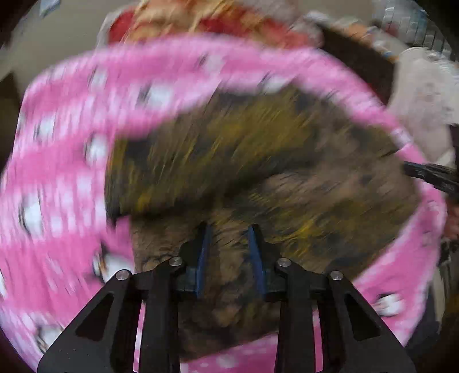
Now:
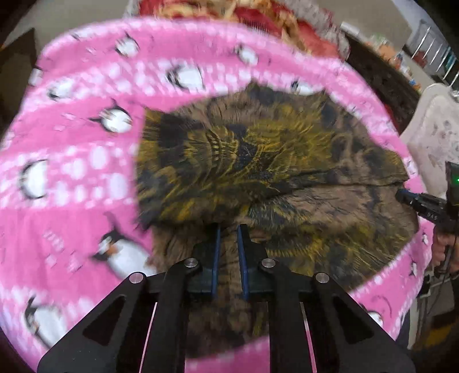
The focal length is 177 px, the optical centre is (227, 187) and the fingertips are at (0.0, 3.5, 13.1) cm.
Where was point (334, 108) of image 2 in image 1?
[310, 95]
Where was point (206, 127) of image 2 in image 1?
[170, 140]
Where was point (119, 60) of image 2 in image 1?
[92, 94]
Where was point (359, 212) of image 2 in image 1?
[351, 190]
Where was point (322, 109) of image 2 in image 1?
[297, 98]
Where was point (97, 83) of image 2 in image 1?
[75, 118]
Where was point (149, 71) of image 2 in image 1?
[120, 98]
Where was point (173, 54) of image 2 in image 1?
[141, 77]
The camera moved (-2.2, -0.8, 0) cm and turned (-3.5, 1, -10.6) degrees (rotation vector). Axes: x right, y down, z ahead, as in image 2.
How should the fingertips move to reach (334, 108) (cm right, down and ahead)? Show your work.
Same point in image 1: (310, 95)
Lens distortion: too large to triangulate
Depth by eye ≈ 23.7 cm
Right of the camera ≈ 18.0 cm
Down from the camera ≈ -13.2 cm
From the fingertips = (right, down, depth) − fingertips = (18.0, -13.2, 23.7) − (0.0, 3.5, 13.1) = (18.0, -16.7, 10.6) cm
Between the fingers? no
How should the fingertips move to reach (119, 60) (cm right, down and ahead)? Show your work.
Same point in image 1: (92, 94)
Lens distortion: too large to triangulate
Depth by eye ≈ 16.0 cm
Right of the camera ≈ -14.6 cm
Down from the camera ≈ -17.1 cm
From the fingertips = (right, down, depth) − fingertips = (-14.6, -17.1, 16.0) − (0.0, 3.5, 13.1) = (-14.6, -20.6, 2.9) cm
Between the fingers? no
